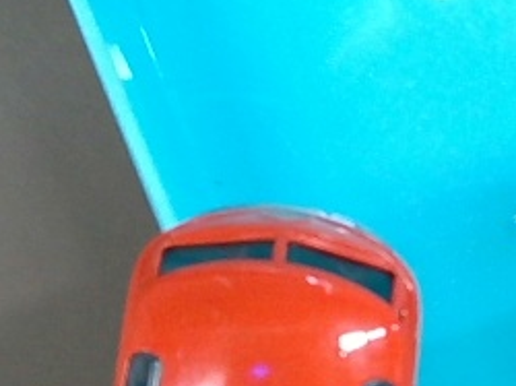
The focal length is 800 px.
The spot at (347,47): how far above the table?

0 cm

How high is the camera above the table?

31 cm

